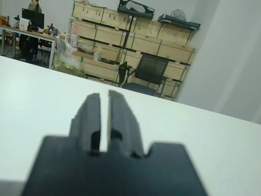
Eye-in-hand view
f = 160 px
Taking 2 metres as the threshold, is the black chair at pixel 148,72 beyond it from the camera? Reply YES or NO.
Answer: YES
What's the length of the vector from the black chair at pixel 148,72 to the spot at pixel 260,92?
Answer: Approximately 1.71 metres
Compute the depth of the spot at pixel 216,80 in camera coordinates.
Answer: Approximately 2.75 metres
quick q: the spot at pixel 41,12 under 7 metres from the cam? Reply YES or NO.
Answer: YES
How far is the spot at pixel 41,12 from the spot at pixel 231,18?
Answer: Approximately 3.52 metres
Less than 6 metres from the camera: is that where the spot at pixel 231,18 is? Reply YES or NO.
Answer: YES
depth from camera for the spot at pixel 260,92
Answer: Approximately 2.78 metres
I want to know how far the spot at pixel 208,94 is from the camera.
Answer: Approximately 2.80 metres
